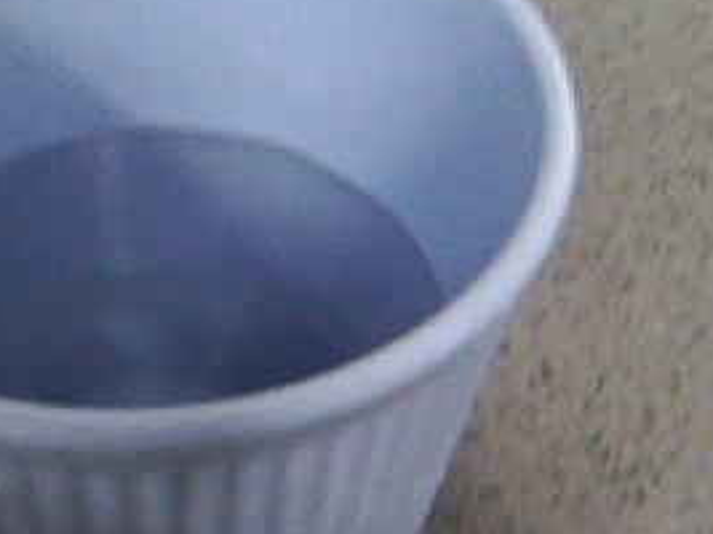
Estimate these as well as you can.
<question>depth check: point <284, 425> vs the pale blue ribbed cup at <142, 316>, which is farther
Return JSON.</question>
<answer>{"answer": "pale blue ribbed cup at <142, 316>"}</answer>
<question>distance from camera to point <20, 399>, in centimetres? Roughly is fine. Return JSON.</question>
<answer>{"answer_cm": 16}</answer>
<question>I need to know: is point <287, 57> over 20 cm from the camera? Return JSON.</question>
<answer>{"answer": false}</answer>
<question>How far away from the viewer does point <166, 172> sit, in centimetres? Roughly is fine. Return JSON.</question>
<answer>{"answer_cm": 16}</answer>
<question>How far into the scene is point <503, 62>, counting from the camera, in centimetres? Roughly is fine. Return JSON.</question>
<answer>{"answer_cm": 13}</answer>
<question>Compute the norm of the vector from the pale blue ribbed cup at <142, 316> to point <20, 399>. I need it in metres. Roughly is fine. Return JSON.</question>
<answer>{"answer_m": 0.02}</answer>
